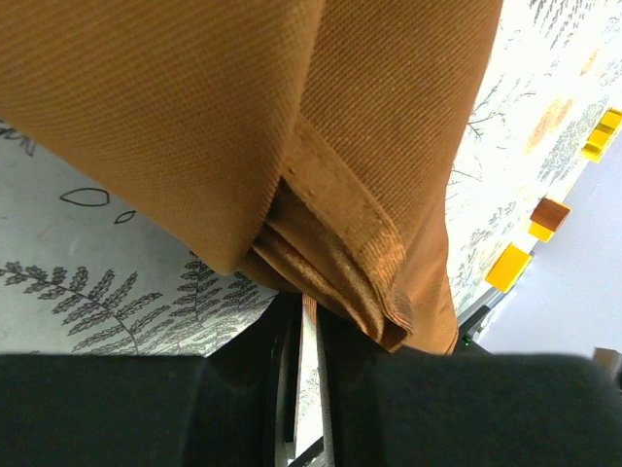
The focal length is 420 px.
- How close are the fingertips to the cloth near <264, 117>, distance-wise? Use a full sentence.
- The distance separating the cloth near <264, 117> from the fingertips is 9.1 centimetres.
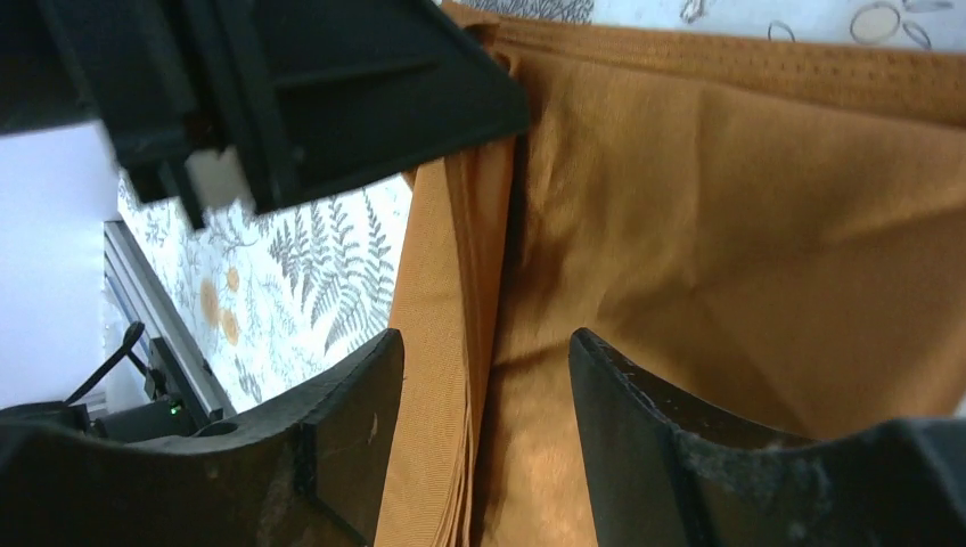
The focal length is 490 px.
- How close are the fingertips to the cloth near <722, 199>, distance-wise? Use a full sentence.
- The distance separating the cloth near <722, 199> from the fingertips is 7.6 centimetres.
